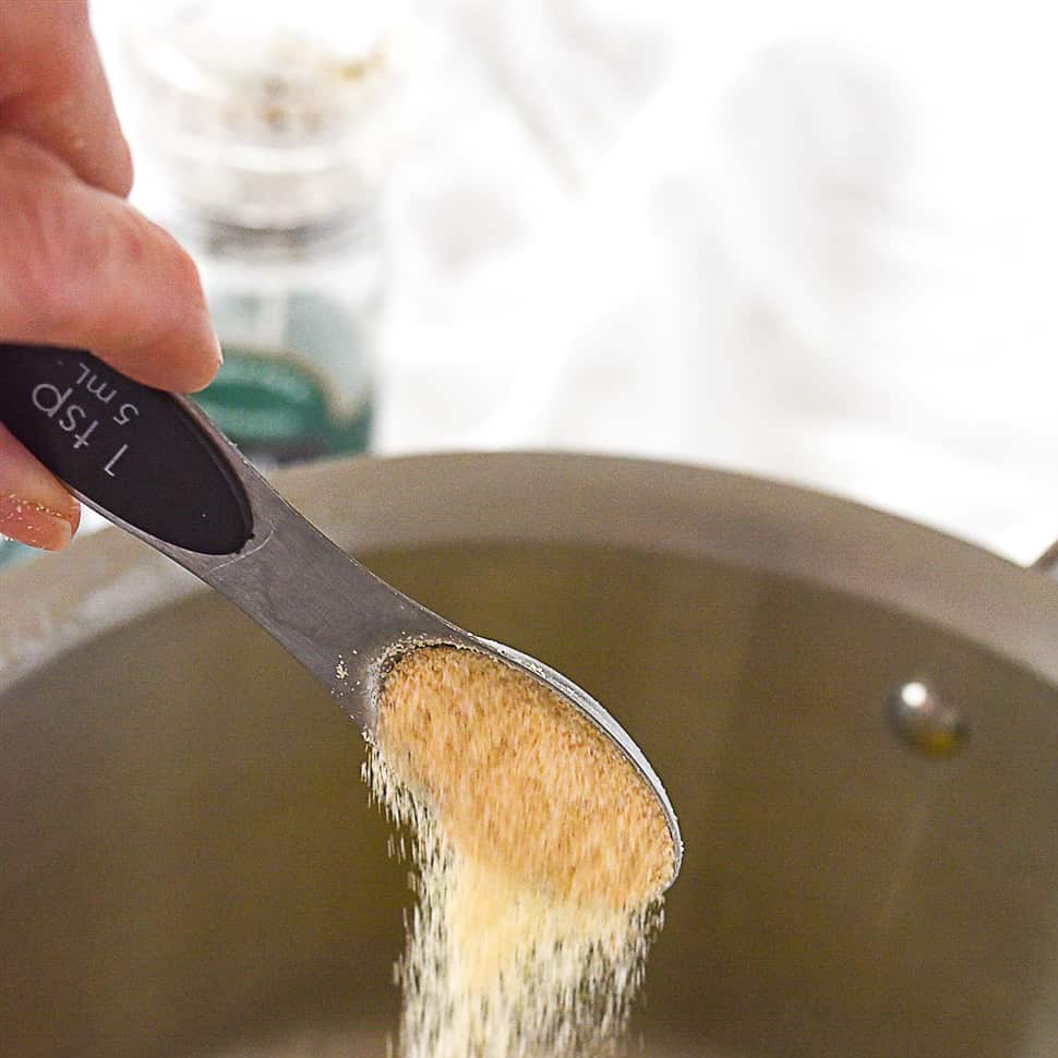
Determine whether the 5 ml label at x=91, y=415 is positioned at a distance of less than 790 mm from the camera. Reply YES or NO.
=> YES
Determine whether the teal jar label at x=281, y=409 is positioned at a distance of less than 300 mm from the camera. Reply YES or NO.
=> NO
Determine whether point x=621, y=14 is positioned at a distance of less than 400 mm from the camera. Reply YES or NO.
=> NO
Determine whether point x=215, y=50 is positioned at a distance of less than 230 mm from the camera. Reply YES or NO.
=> NO
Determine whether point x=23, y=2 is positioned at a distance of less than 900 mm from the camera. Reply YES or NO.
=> YES
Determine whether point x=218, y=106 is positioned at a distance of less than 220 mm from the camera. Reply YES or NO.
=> NO
